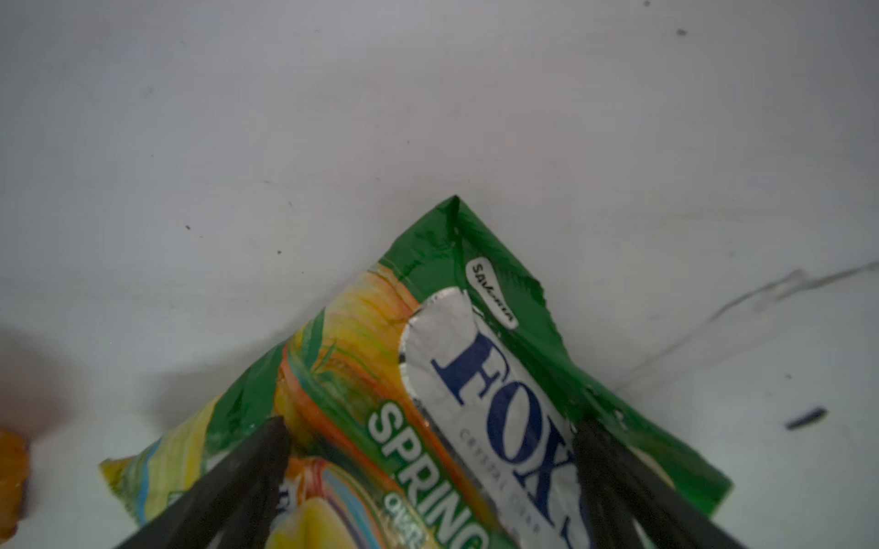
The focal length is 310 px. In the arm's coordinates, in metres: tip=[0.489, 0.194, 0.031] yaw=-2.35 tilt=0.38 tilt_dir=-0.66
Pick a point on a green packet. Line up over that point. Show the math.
Green packet: at (428, 391)
Going straight down, the gripper lands at: (431, 438)
Gap right in the image ≈ -0.001 m
Gap up in the image ≈ 0.022 m
Image right, in the arm's axes = (cos(yaw), sin(yaw)) = (cos(-2.35), sin(-2.35)) = (-0.703, -0.711)
Image up, in the arm's axes = (-sin(yaw), cos(yaw)) = (0.711, -0.703)
Move = gap right · image right + gap up · image up = -0.001 · (-0.703, -0.711) + 0.022 · (0.711, -0.703) = (0.016, -0.015) m
Goal = tip + move = (0.489, 0.194) + (0.016, -0.015) = (0.505, 0.179) m
Distance to move = √(0.016² + (-0.015)²) = 0.022 m
Lined up already (within 0.02 m)? 0.022 ≥ 0.02, so no
